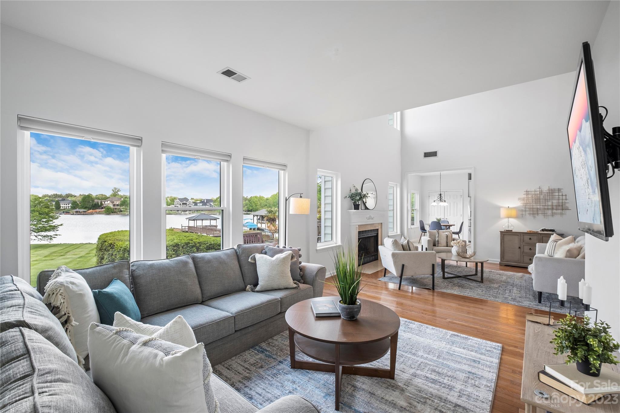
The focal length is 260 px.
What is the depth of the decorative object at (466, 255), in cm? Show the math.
Endpoints: (456, 252), (475, 254)
Actual span ~ 36.7 cm
Span in pixels = sqrt((475 - 456)**2 + (254 - 252)**2) = 19 px
Distance from the camera = focal length * actual span / span in pixels = 260 * 36.7 / 19 = 502.2 cm
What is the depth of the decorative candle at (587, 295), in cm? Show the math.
Endpoints: (587, 282), (587, 304)
Actual span ~ 15.0 cm
Span in pixels = 304 - 282 = 22 px
Distance from the camera = focal length * actual span / span in pixels = 260 * 15.0 / 22 = 177.3 cm
